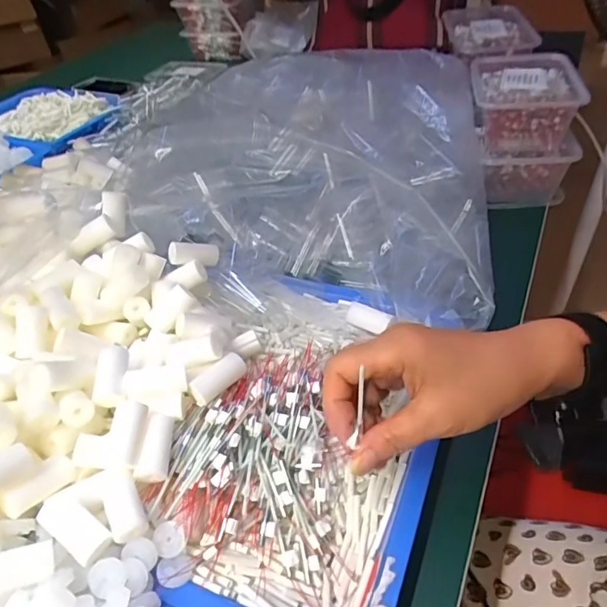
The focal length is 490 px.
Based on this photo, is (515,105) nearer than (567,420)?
No

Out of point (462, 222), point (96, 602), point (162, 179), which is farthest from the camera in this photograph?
point (162, 179)

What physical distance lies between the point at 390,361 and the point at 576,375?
11.5cm

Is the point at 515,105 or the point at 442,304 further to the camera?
the point at 515,105

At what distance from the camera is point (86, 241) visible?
1.428 feet

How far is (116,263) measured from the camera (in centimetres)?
41.0

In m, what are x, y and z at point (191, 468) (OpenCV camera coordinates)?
(-0.075, 0.111, 0.331)

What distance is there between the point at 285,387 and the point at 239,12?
0.935 metres

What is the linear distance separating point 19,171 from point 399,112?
46.9cm

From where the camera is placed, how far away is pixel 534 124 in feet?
1.886

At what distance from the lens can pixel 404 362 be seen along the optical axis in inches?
10.88

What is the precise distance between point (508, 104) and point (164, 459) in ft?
1.615

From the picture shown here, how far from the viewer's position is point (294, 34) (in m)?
0.901

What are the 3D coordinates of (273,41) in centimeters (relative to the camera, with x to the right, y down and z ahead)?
(-5.6, -49.4, 93.9)

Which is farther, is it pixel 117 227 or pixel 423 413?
pixel 117 227

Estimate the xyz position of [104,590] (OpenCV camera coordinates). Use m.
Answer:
(-0.112, 0.161, 0.277)

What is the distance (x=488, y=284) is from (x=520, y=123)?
0.248 metres

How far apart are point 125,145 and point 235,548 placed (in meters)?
0.616

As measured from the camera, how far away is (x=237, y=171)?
1.621 ft

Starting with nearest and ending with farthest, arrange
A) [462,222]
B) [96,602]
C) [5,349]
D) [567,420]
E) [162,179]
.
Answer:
[96,602], [567,420], [5,349], [462,222], [162,179]

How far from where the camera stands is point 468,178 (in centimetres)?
52.7

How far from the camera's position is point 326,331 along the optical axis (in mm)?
445

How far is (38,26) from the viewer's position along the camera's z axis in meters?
2.314
